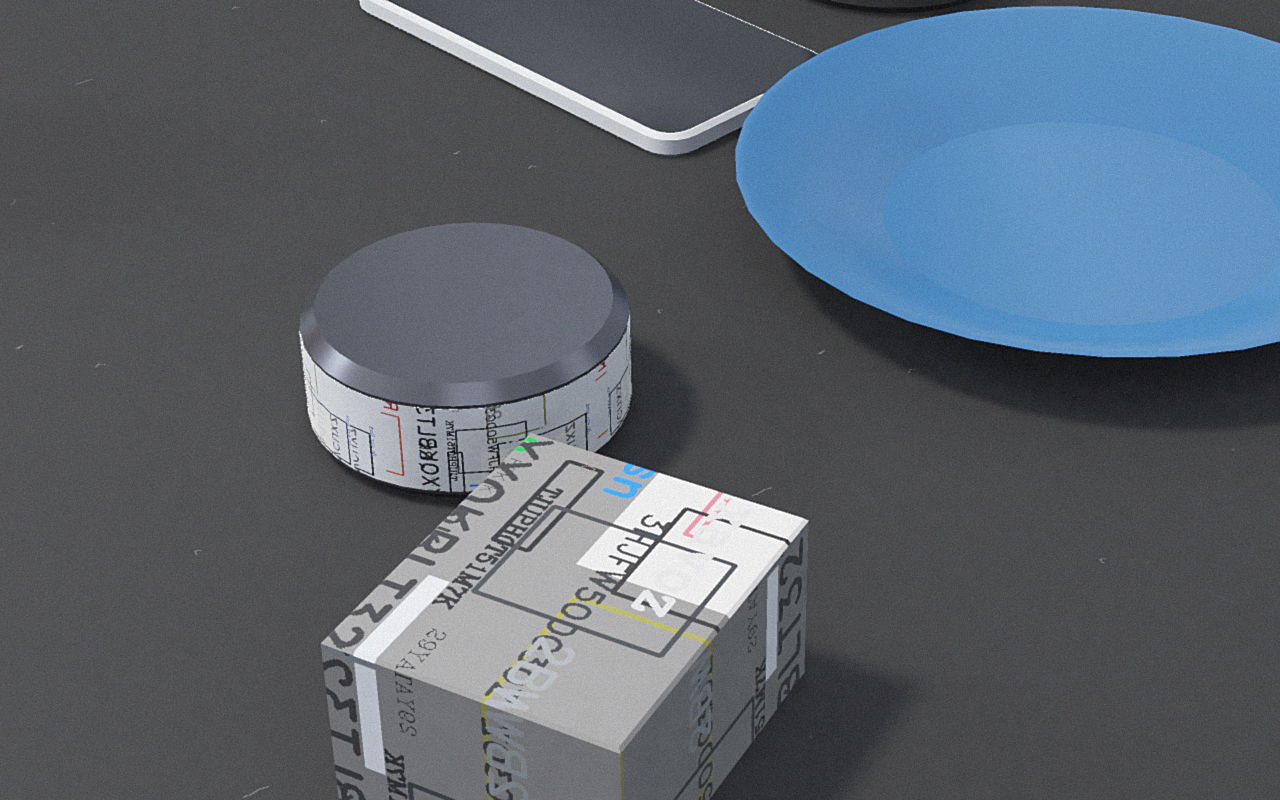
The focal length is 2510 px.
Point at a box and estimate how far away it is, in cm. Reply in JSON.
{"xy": [571, 640], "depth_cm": 51.7}
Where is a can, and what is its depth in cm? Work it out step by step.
Pixel: (463, 353)
Endpoints: (305, 377), (629, 341)
Size in pixels = sqrt((629 - 305)**2 + (377 - 341)**2) = 326 px
Actual size ~ 8.3 cm
Distance = focal length * actual size / size in pixels = 2510 * 8.3 / 326 = 63.9 cm
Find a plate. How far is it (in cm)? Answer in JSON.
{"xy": [1035, 178], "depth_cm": 75.4}
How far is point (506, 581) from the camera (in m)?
0.534
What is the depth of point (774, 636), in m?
0.551
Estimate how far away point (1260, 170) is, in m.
0.753
